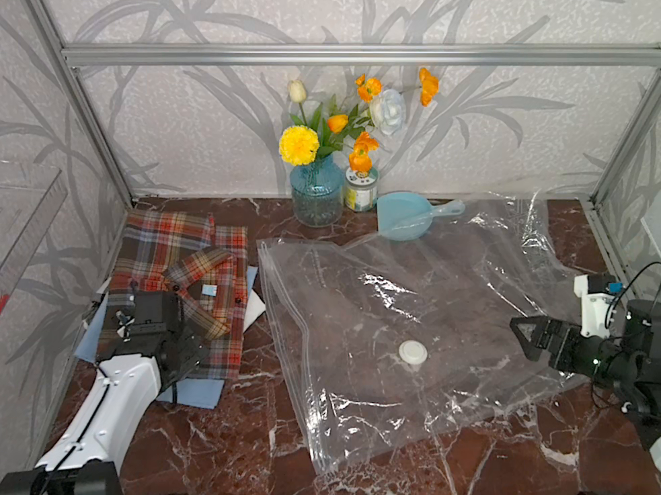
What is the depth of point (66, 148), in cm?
102.0
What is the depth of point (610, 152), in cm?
117.0
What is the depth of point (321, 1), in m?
0.907
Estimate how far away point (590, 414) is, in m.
0.891
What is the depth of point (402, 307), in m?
1.005
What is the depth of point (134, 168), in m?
1.195
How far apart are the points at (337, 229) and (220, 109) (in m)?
0.376
